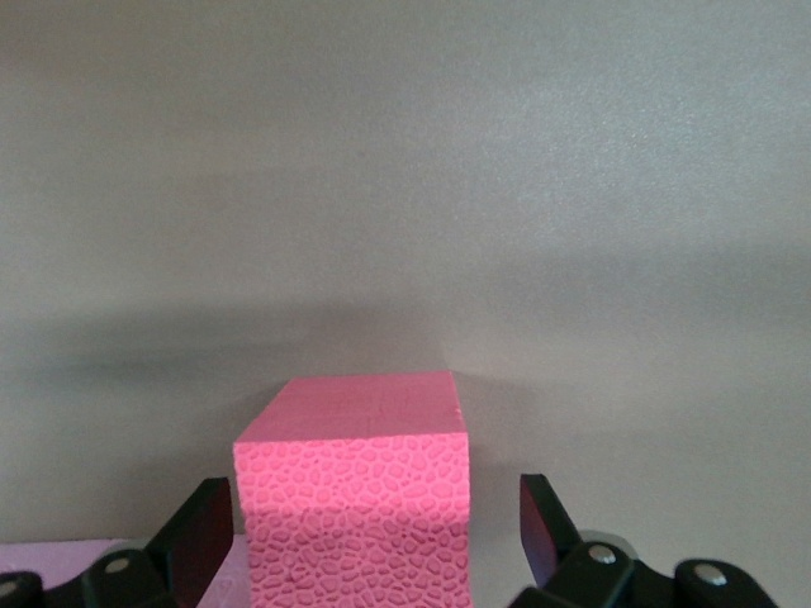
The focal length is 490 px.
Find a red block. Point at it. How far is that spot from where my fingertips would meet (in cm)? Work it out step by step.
Where the fingertips would meet: pixel (376, 484), depth ≈ 16.4 cm
Red block: pixel (352, 465), depth ≈ 11.9 cm
Ahead = object depth - fingertip depth = 11.9 - 16.4 = -4.5 cm
Right of the fingertips ≈ -0.3 cm
Down from the fingertips ≈ -2.1 cm
Distance = sqrt(ahead^2 + right^2 + down^2) = sqrt((-4.5)^2 + (-0.3)^2 + (-2.1)^2) = 5.0 cm
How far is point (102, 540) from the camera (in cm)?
19.4
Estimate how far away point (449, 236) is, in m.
0.18
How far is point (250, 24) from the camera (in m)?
0.17
